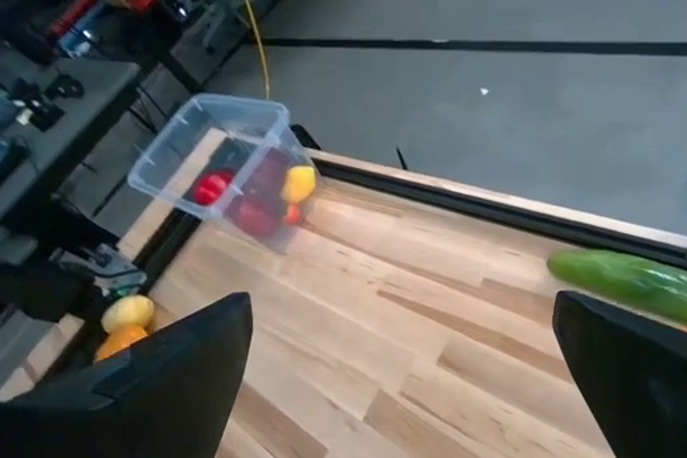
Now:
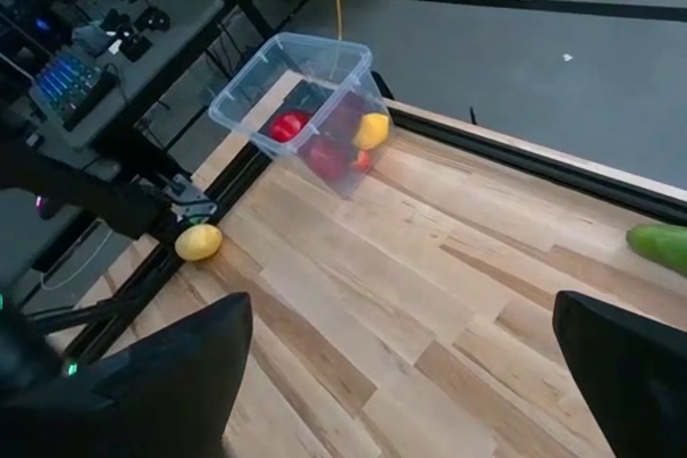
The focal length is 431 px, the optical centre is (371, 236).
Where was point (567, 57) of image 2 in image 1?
[483, 91]
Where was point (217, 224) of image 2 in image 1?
[148, 293]
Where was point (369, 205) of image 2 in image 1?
[305, 258]
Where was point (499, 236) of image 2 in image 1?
[432, 276]
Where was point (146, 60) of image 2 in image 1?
[58, 129]
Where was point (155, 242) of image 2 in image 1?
[80, 322]
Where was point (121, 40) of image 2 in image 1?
[30, 110]
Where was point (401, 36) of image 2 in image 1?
[328, 82]
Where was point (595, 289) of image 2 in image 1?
[526, 318]
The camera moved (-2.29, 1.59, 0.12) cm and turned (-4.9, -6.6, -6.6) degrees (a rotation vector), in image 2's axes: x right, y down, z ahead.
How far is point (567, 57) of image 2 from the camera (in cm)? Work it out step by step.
Match in image 1: (483, 91)
Lens distortion: small
Without the rotation = (483, 91) rotated by (4.9, 6.6, 6.6) degrees = (562, 60)
Parallax in x = 562 − 567 = -5 px, too small to triangulate
Depth ≈ 175.1 cm
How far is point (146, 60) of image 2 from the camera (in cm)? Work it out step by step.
Match in image 1: (58, 129)
Lens distortion: small
Without the rotation = (58, 129) rotated by (4.9, 6.6, 6.6) degrees = (136, 67)
Parallax in x = 136 − 146 = -10 px
Pixels from centre = 136 − 371 = -235 px
Depth = (focal length × move right − pixels from centre × move ahead) ÷ parallax = (431 × (-2.29) − (-235) × 0.12) ÷ (-10) = (-986.99 − (-28.2)) ÷ (-10) = -958.79 ÷ (-10) = 95.9 cm
